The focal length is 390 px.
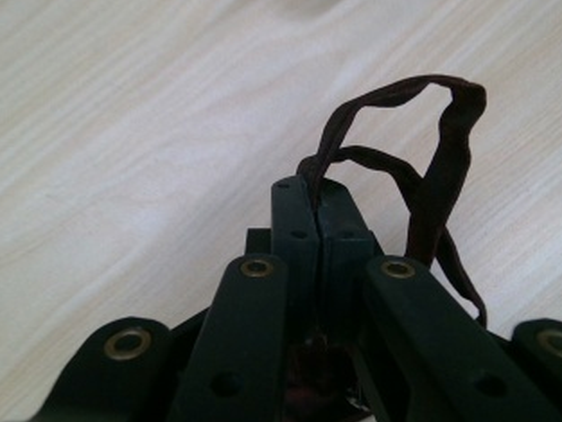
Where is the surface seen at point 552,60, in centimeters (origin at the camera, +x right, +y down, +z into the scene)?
(12.0, -6.7, 17.2)

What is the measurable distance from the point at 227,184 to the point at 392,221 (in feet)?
0.240

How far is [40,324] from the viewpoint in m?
0.168

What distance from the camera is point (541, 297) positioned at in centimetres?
15.8

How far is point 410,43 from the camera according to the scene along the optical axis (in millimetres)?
176

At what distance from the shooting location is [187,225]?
17.1 cm

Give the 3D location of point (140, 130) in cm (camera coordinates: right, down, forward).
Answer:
(-6.4, -3.7, 17.8)

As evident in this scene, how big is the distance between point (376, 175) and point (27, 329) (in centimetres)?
16.6

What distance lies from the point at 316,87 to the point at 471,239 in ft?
0.308

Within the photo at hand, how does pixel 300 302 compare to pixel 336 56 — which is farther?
pixel 336 56

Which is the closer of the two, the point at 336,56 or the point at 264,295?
the point at 264,295

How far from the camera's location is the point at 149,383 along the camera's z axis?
5.3 cm

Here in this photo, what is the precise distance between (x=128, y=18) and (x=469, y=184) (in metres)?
0.175

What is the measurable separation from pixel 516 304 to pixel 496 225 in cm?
3.3

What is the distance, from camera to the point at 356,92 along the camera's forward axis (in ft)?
0.572

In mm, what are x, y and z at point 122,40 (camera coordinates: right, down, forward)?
(-75, -81, 185)

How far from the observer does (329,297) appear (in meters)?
0.086

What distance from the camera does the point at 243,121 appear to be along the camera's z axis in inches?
6.92

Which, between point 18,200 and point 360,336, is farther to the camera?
point 18,200

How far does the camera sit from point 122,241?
17.1 centimetres

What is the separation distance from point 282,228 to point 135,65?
5.38 inches
